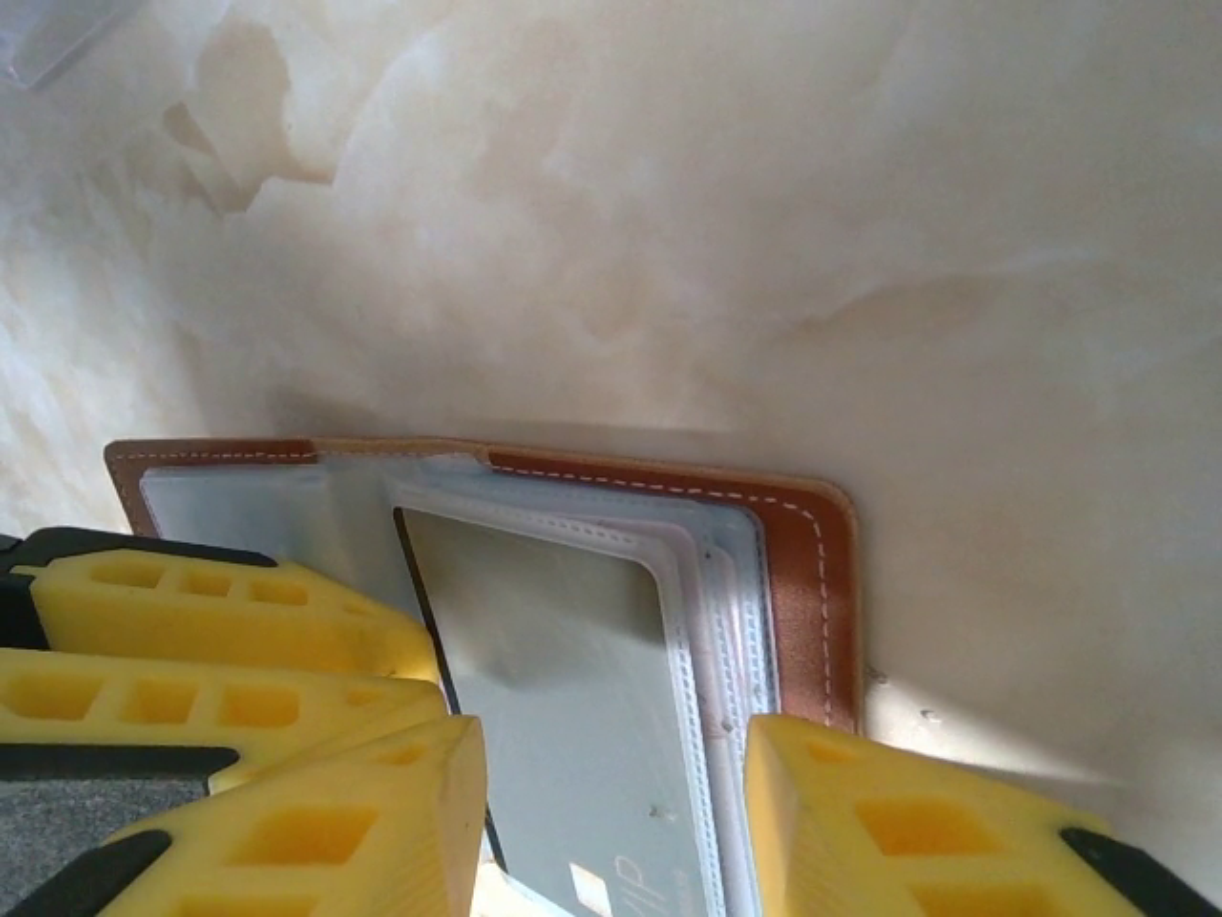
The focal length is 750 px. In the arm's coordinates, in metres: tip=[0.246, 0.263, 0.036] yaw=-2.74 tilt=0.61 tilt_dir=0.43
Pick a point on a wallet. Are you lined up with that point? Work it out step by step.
Wallet: pixel (617, 610)
Where the gripper would land, going straight down: (678, 679)
Error right in the picture ≈ -0.010 m
Error up in the picture ≈ 0.009 m
Picture right, in the arm's axes = (cos(yaw), sin(yaw)) = (cos(-2.74), sin(-2.74)) = (-0.920, -0.391)
Picture up, in the arm's axes = (-sin(yaw), cos(yaw)) = (0.391, -0.920)
Move = error right × picture right + error up × picture up = -0.010 × (-0.920, -0.391) + 0.009 × (0.391, -0.920) = (0.013, -0.004) m
New position = tip + move = (0.246, 0.263) + (0.013, -0.004) = (0.259, 0.259) m
Length of the move = √(0.013² + (-0.004)²) = 0.014 m
Lined up (within 0.02 m)? 0.014 < 0.02, so yes
